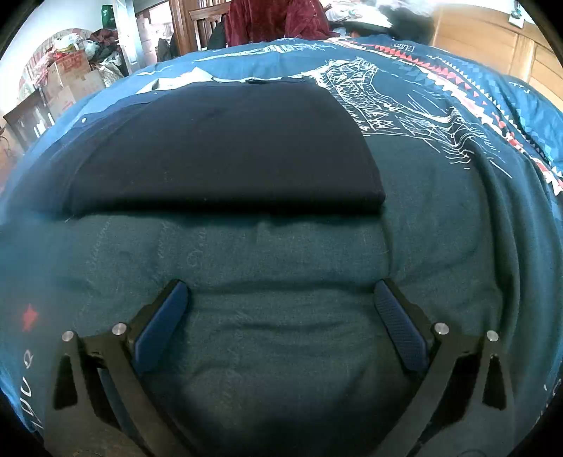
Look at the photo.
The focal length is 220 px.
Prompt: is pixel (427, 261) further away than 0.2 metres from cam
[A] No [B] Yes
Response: [A]

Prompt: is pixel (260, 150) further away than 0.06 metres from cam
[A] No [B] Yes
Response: [B]

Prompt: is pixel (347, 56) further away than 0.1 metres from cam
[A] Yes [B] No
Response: [A]

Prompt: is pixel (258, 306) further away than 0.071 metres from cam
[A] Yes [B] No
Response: [A]

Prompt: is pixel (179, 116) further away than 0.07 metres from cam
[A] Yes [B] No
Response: [A]

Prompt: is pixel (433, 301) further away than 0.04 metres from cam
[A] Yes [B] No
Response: [A]

